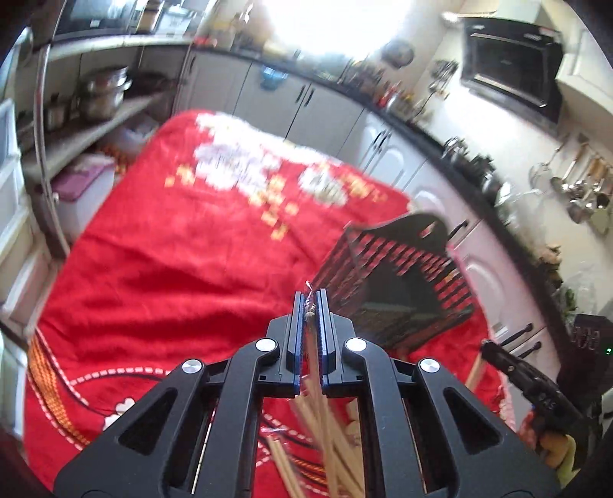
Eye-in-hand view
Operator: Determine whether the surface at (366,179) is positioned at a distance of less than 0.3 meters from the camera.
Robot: No
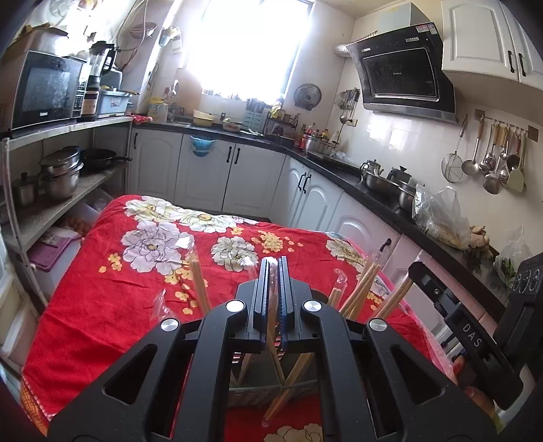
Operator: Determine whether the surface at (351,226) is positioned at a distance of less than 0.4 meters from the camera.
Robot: No
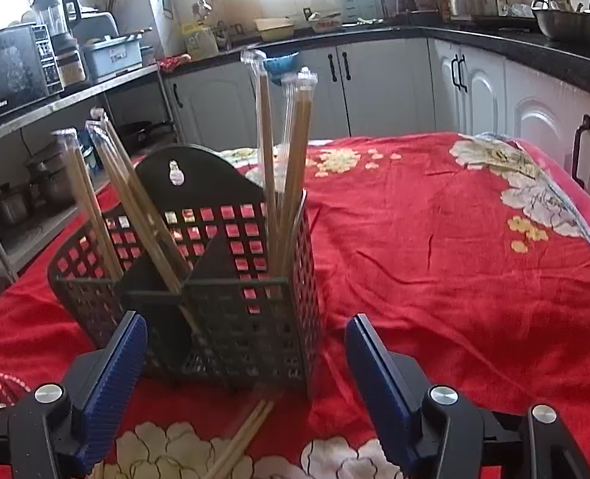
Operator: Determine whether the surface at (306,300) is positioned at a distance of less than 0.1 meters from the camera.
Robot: No
